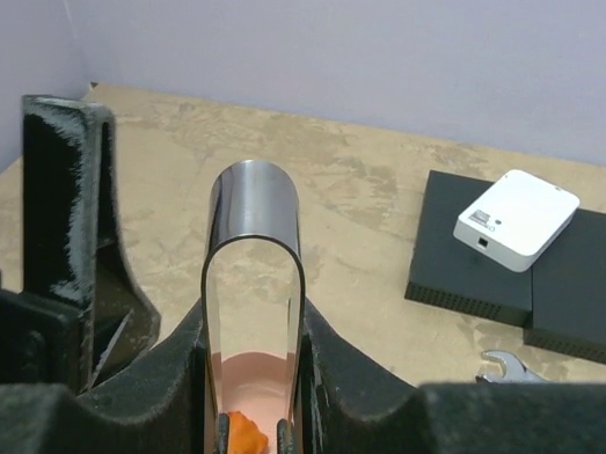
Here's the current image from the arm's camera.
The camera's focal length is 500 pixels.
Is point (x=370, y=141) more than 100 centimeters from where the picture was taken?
No.
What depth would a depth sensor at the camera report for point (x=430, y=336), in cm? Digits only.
42.9
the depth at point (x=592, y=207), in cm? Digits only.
54.7
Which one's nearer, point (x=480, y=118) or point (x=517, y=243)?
point (x=517, y=243)
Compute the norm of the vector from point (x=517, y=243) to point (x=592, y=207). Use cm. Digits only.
16.2
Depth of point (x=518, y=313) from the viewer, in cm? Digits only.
42.6
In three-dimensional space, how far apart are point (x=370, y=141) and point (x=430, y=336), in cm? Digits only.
27.3
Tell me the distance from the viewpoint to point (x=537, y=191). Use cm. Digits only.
48.9
